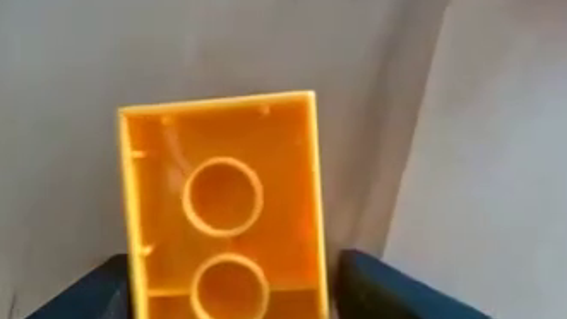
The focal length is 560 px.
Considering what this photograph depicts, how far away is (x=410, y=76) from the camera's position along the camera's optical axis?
0.110 metres

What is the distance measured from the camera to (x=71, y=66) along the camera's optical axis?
0.353 feet

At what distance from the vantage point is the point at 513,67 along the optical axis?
0.362 ft

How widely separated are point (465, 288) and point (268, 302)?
0.132 feet

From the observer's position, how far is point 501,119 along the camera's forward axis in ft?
0.363

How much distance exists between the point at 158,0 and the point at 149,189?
0.128 feet

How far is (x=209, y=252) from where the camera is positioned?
9.4cm

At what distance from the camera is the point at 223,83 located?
0.109 metres

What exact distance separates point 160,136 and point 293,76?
1.19 inches

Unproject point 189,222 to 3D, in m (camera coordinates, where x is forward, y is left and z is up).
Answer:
(0.094, 0.016, -0.011)

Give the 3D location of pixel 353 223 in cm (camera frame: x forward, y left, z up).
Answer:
(11.0, -1.3, -1.2)

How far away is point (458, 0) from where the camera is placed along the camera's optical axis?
0.110m

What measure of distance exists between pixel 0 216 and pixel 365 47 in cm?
8.1

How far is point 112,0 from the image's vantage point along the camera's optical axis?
0.108 meters

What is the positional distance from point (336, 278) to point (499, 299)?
0.030 metres

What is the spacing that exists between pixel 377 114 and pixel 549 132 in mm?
31

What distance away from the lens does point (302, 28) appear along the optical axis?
0.357 feet

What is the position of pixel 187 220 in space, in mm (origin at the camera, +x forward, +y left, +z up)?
(94, 17, -10)
